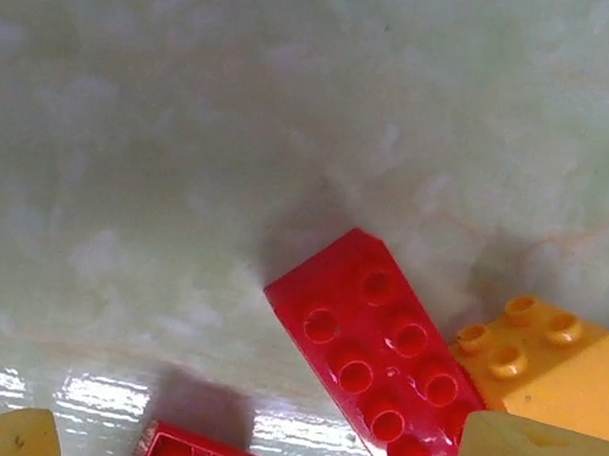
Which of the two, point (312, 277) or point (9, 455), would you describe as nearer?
point (9, 455)

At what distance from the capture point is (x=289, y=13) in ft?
0.457

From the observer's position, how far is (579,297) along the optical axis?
0.170 meters

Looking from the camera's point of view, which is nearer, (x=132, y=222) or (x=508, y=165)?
(x=132, y=222)

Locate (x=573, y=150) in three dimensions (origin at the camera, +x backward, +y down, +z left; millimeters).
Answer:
(-162, -22, -76)

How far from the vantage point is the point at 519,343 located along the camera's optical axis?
14.8 centimetres

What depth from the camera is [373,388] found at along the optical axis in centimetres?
13.9

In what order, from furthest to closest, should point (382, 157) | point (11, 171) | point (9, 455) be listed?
point (382, 157), point (11, 171), point (9, 455)

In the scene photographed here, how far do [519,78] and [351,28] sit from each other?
0.162 ft

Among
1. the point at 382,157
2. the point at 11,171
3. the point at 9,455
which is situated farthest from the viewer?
the point at 382,157

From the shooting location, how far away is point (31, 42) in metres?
0.127

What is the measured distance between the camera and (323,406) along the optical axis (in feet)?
0.519

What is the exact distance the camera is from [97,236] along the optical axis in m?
0.137

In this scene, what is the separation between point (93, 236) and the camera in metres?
0.137

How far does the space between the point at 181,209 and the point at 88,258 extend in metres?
0.027

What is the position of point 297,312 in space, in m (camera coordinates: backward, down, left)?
(-0.131, 0.020, 0.002)

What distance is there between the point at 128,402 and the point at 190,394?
0.68 inches

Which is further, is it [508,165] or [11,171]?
[508,165]

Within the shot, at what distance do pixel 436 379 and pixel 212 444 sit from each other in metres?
0.059

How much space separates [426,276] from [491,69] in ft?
0.194

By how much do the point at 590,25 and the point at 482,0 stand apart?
0.107 feet

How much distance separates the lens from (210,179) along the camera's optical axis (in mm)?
141

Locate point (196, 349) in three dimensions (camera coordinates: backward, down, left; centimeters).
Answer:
(-14.7, 3.4, 3.0)
